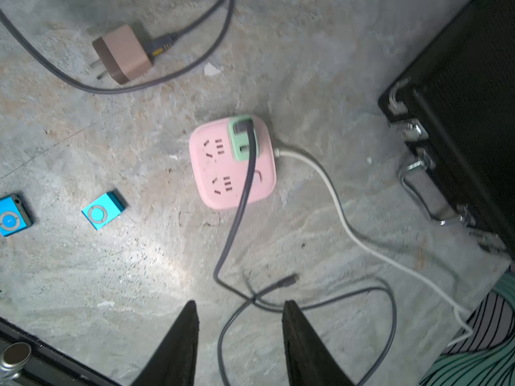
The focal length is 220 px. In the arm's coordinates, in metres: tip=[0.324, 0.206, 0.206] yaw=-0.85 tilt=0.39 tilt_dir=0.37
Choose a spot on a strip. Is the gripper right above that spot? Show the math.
Strip: at (199, 170)
Spot straight below the gripper: (216, 215)
Offset right in the image ≈ -0.021 m
Offset up in the image ≈ 0.057 m
Image right, in the arm's axes = (cos(yaw), sin(yaw)) = (cos(-0.85), sin(-0.85)) = (0.660, -0.751)
Image up, in the arm's axes = (-sin(yaw), cos(yaw)) = (0.751, 0.660)
Move = offset right · image right + offset up · image up = -0.021 · (0.660, -0.751) + 0.057 · (0.751, 0.660) = (0.029, 0.053) m
Goal = tip + move = (0.324, 0.206) + (0.029, 0.053) = (0.353, 0.259) m
Length of the move = √(0.029² + 0.053²) = 0.060 m
Lined up (within 0.02 m)? 0.060 ≥ 0.02, so no
